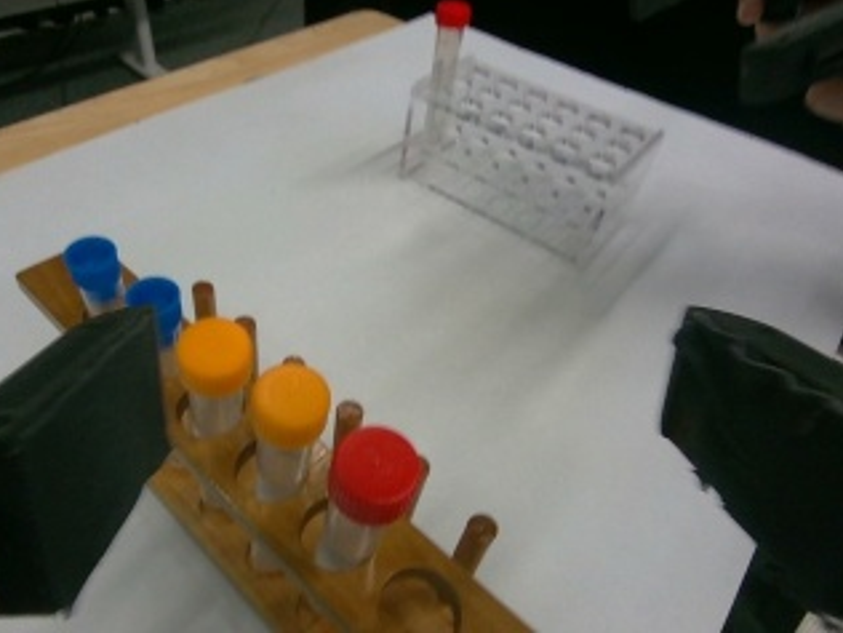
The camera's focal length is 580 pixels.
Q: Could you tell me the width of the red cap near (377, 466)? Report lengths in centimeters. Leave out the unit.
A: 1.9
Q: Tell me how wide the orange cap near (212, 345) is. Report lengths in centimeters. Leave out the unit.
A: 2.0
Q: How far does the orange cap near (212, 345) sit from the red cap near (377, 466)? Report lengths in centimeters. Leave out the unit.
A: 6.0
Q: Farther one, the red cap near (377, 466) or the orange cap near (212, 345)?
A: orange cap
